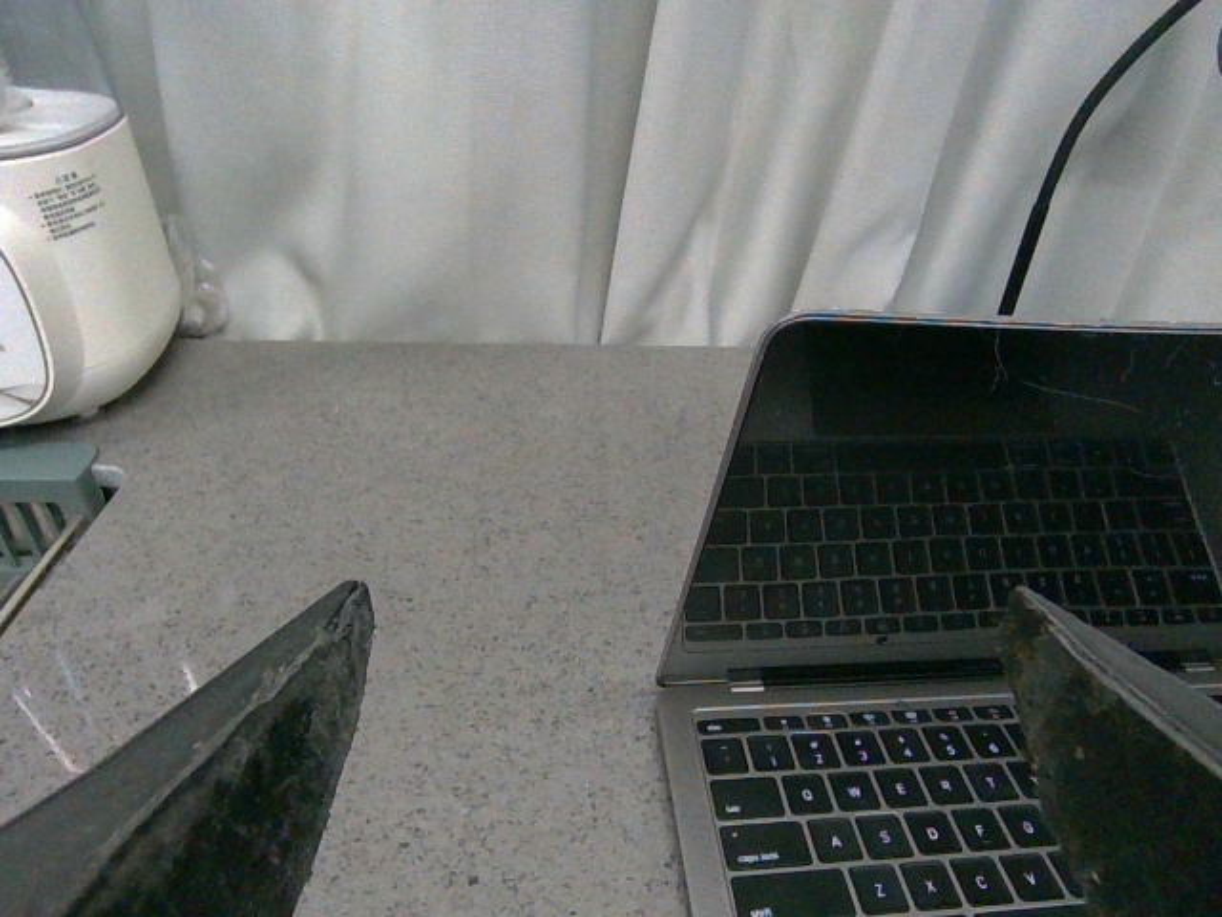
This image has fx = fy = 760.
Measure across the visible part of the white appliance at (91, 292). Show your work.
Actual span ≈ 21.3 cm
Edge pixels: (91, 94), (91, 413)
Span in pixels = 413 - 94 = 319 px
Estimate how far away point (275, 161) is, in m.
0.581
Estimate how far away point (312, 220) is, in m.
0.609
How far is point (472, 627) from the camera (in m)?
0.372
